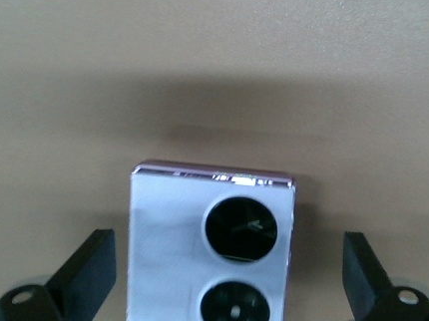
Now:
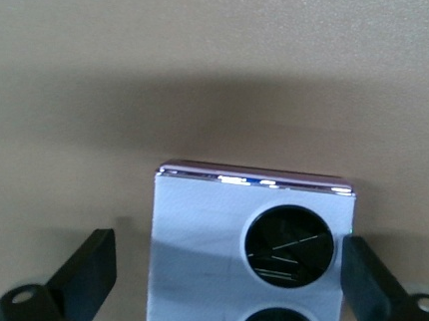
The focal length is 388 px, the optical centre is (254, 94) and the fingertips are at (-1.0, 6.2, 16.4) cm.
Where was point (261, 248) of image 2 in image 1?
[219, 231]
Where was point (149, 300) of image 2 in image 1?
[129, 275]
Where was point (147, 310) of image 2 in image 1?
[128, 284]
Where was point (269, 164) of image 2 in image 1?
[227, 164]
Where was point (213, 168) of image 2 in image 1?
[179, 167]
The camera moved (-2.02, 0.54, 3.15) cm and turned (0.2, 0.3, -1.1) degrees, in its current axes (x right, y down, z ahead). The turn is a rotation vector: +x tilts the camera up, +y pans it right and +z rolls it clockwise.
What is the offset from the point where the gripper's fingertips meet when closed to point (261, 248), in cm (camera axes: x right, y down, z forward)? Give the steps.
Match in image 1: (219, 231)
Lens distortion: small
Corrected for the turn = (219, 231) rotated by (-0.2, -0.3, 1.1) degrees = (214, 232)
Shift in x = 214 - 261 = -47 px
Pixels from centre = 214 - 254 = -40 px
Depth = (focal length * move right - pixels from centre * move ahead) / shift = (388 * (-2.02) - (-40) * 3.15) / (-47) = (-783.76 - (-126)) / (-47) = -657.76 / (-47) = 14.0 cm
Right of the camera = (x - centre x) * depth / focal length = (261 - 254) * 14.0 / 388 = 0.3 cm
Down from the camera = (y - centre y) * depth / focal length = (248 - 94) * 14.0 / 388 = 5.6 cm
From the fingertips = (right, down, depth) - fingertips = (0.3, 5.6, 14.0) - (-1.0, 6.2, 16.4) = (1.3, -0.6, -2.4) cm
Between the fingers? yes
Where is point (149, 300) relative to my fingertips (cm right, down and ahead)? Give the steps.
Match in image 1: (129, 275)
Lens distortion: small
Corrected for the turn = (129, 275) rotated by (-0.2, -0.3, 1.1) degrees = (123, 275)
Shift in x = 123 - 149 = -26 px
Pixels from centre = 123 - 254 = -131 px
Depth = (focal length * move right - pixels from centre * move ahead) / shift = (388 * (-2.02) - (-131) * 3.15) / (-26) = (-783.76 - (-412.65)) / (-26) = -371.11 / (-26) = 14.3 cm
Right of the camera = (x - centre x) * depth / focal length = (149 - 254) * 14.3 / 388 = -3.9 cm
Down from the camera = (y - centre y) * depth / focal length = (300 - 94) * 14.3 / 388 = 7.6 cm
From the fingertips = (right, down, depth) - fingertips = (-3.9, 7.6, 14.3) - (-1.0, 6.2, 16.4) = (-2.9, 1.4, -2.1) cm
Between the fingers? maybe
